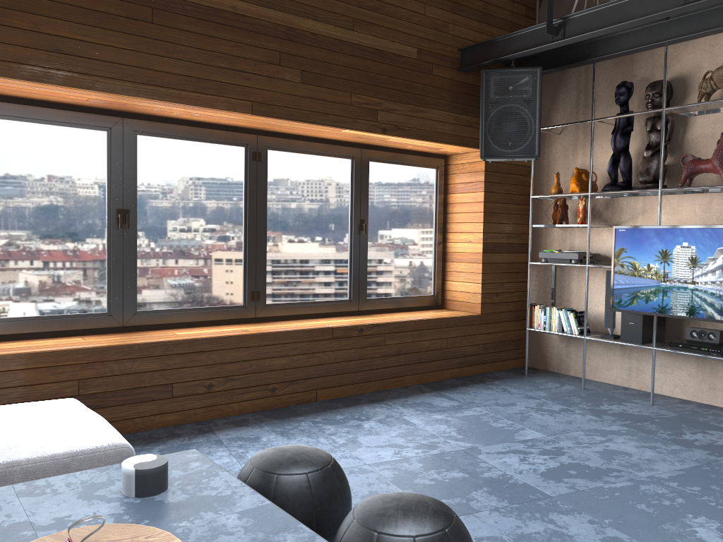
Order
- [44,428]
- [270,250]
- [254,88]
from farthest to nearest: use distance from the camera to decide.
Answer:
[270,250]
[254,88]
[44,428]

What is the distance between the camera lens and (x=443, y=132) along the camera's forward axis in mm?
5095

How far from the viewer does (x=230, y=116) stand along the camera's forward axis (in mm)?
4090

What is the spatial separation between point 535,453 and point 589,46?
318 centimetres

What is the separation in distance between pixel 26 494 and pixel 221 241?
2845mm

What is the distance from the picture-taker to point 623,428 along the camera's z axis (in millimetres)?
3951

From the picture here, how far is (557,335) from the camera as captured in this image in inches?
221

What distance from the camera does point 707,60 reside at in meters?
4.57

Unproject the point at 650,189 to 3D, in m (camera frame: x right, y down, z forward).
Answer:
(2.10, -0.58, 4.54)

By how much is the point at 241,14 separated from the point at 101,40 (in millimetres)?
915

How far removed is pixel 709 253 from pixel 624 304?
0.70 m

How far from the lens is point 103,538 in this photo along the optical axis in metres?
1.42

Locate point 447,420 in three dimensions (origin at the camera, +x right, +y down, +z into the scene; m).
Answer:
(0.56, 0.98, 4.07)

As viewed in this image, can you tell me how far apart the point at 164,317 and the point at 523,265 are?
326cm

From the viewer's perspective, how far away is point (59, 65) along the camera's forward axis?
3358 millimetres

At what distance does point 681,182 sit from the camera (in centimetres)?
441

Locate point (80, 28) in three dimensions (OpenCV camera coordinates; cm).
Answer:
(-153, -131, 341)

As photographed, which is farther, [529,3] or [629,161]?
[529,3]

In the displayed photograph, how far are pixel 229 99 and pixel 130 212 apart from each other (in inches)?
38.5

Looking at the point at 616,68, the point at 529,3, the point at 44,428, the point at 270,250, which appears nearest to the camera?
the point at 44,428

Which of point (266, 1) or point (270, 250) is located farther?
point (270, 250)

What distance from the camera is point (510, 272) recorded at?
5.71 m

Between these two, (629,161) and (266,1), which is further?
(629,161)
